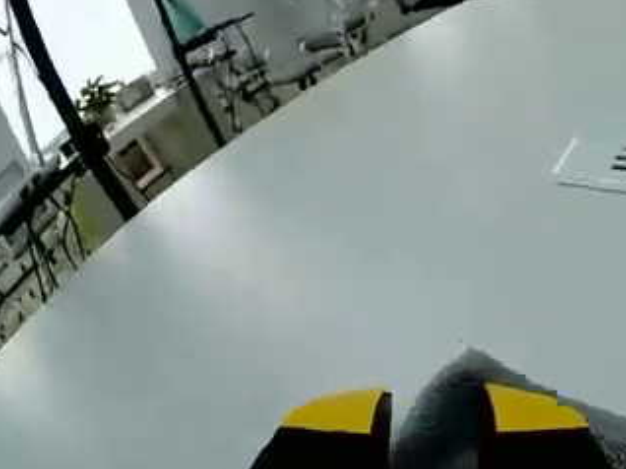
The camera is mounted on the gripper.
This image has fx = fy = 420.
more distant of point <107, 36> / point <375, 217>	Point <107, 36>
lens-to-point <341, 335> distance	0.199 meters
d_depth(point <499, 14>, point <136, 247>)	0.136 meters
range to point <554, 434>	0.073 meters
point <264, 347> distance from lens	0.218 meters
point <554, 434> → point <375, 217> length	0.200 meters
